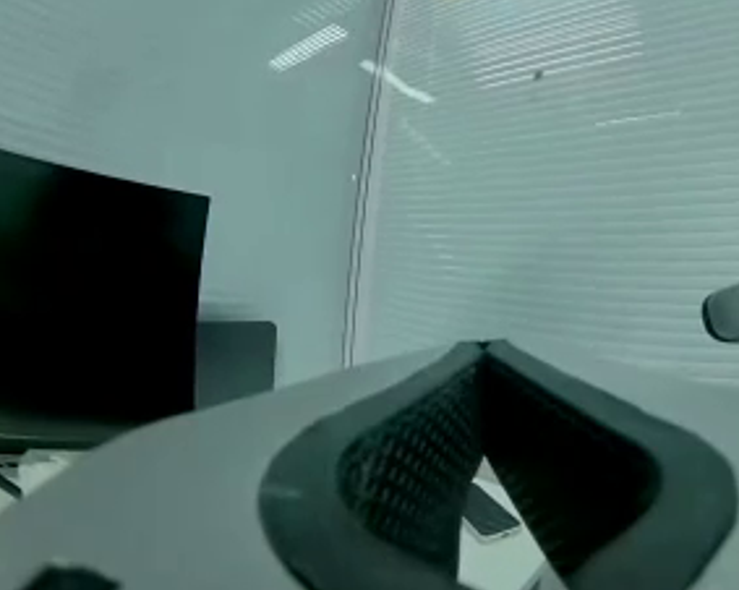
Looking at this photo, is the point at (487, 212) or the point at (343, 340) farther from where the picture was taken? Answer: The point at (343, 340)
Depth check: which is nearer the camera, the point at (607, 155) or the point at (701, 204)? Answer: The point at (701, 204)
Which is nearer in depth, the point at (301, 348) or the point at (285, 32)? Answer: The point at (285, 32)
